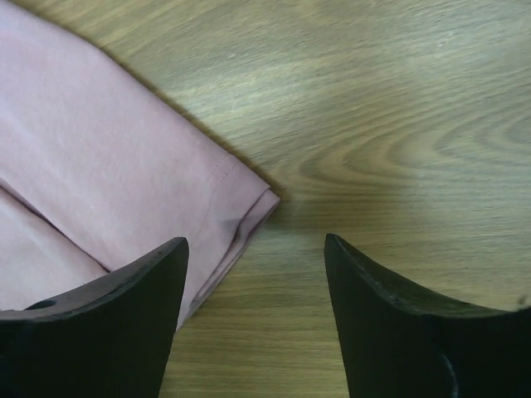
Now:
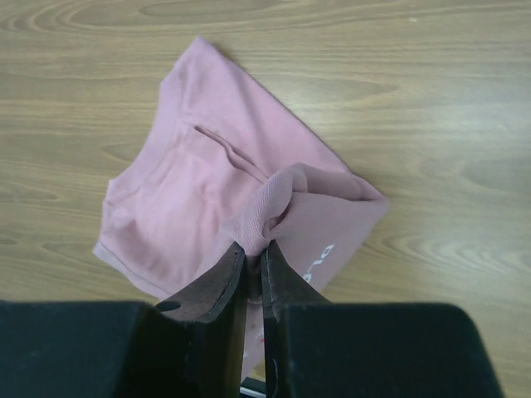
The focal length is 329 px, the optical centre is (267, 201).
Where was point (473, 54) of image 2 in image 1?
out of view
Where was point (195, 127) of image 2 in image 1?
out of view
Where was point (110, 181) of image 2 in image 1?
out of view
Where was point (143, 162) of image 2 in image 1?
out of view
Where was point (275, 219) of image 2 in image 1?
moved
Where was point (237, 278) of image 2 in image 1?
on the gripper
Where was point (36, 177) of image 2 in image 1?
out of view
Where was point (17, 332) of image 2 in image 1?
on the gripper
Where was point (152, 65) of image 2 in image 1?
out of view
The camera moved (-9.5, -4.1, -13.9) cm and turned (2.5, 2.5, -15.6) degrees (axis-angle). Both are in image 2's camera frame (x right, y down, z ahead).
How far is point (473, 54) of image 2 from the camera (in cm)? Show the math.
Same point in image 1: out of view, so can't triangulate
Depth ≈ 25.6 cm
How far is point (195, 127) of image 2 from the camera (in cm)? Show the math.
Same point in image 1: out of view, so can't triangulate
Depth ≈ 34.4 cm
